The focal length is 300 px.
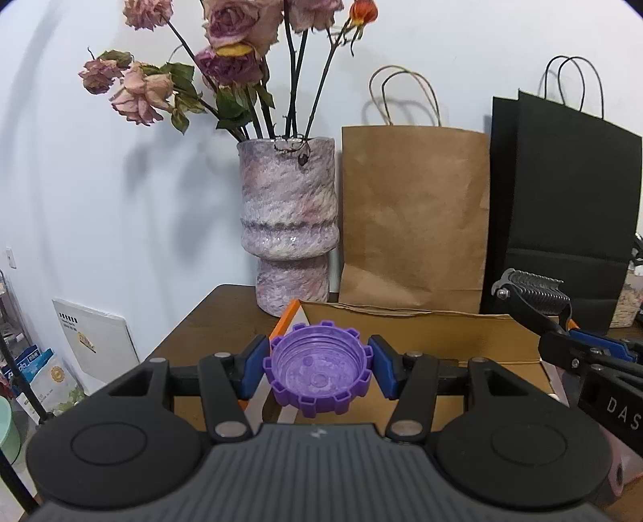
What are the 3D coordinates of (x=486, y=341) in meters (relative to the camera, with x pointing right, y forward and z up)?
(0.191, 0.297, -0.084)

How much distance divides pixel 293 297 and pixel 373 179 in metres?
0.191

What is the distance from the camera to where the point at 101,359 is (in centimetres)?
77.2

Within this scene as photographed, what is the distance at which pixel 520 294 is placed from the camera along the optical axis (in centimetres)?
15.4

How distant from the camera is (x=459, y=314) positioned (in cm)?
29.2

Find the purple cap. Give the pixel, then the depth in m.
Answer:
(318, 372), 0.137 m

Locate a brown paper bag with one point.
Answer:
(414,217)

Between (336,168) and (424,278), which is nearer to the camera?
(424,278)

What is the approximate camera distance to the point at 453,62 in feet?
1.095

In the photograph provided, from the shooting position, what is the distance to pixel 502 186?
0.327m

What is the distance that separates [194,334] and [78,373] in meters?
1.039

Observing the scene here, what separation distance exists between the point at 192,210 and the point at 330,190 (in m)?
0.285

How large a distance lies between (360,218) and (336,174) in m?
0.077

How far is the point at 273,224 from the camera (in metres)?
0.347

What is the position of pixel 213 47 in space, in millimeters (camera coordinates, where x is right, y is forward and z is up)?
(-95, 203, 198)

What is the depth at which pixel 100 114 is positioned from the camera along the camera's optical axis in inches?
18.22

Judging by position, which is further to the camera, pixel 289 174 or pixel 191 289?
pixel 191 289

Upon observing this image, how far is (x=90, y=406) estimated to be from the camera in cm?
5.4

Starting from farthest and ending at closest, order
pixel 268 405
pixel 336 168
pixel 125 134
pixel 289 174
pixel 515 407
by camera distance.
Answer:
pixel 125 134 → pixel 336 168 → pixel 289 174 → pixel 268 405 → pixel 515 407
